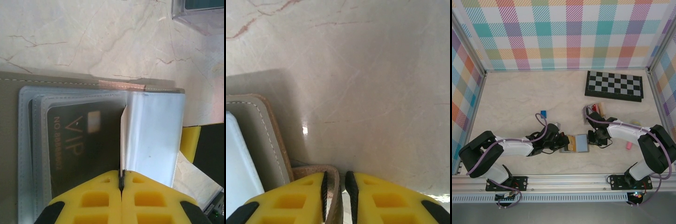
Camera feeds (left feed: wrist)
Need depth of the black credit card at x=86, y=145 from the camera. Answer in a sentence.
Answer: Its depth is about 10.9 centimetres.
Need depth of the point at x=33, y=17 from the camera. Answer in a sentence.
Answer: Its depth is about 8.4 centimetres.
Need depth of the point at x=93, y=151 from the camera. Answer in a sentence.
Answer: Its depth is about 11.2 centimetres.
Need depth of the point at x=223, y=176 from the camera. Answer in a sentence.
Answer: Its depth is about 14.6 centimetres.
